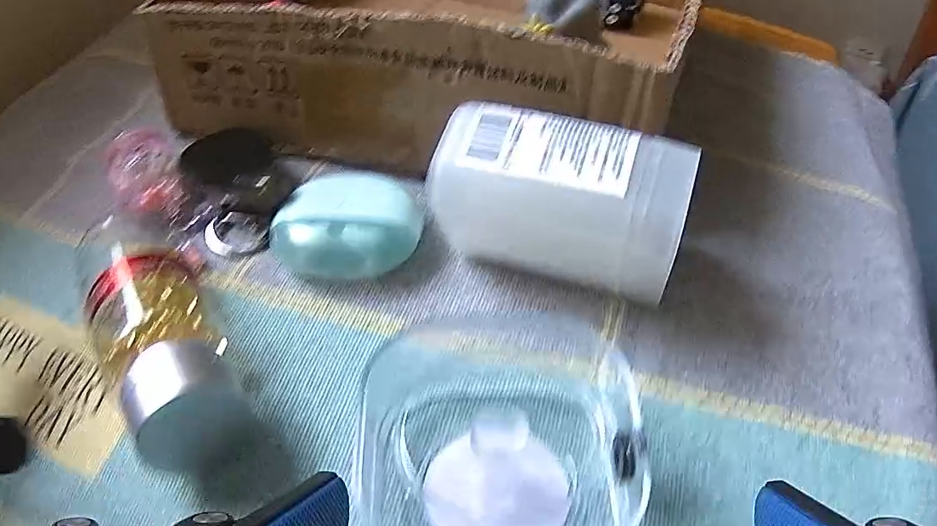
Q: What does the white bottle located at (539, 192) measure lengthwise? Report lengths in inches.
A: 3 inches or so.
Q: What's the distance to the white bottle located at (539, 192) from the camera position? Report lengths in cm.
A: Depth: 19 centimeters.
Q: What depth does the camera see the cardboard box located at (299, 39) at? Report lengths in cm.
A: Maybe 22 centimeters.
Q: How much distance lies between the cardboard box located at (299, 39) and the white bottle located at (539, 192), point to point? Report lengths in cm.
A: 13 centimeters
